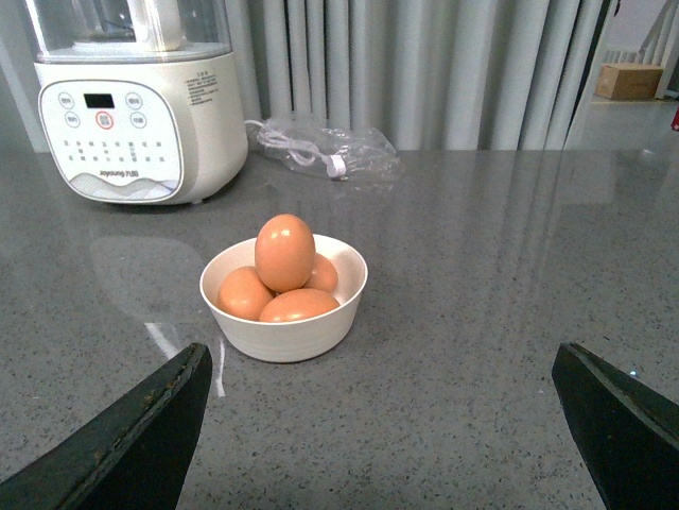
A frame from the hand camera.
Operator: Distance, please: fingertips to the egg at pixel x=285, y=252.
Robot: Distance is 19 cm.
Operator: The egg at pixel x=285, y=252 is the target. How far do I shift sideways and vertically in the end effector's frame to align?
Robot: The sideways and vertical offset from the gripper's axis to the egg at pixel x=285, y=252 is 4 cm to the left and 7 cm down.
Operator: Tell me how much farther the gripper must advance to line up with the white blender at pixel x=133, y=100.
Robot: Approximately 37 cm.
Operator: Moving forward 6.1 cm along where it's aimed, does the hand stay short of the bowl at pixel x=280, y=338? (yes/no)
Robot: Yes.
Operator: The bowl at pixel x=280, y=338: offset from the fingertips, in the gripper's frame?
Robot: It's 5 cm to the left, 10 cm down and 13 cm forward.
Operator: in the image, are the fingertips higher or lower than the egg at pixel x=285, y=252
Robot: The fingertips are lower in the image.
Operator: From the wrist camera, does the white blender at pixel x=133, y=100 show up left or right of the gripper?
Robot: Confirmed: left.
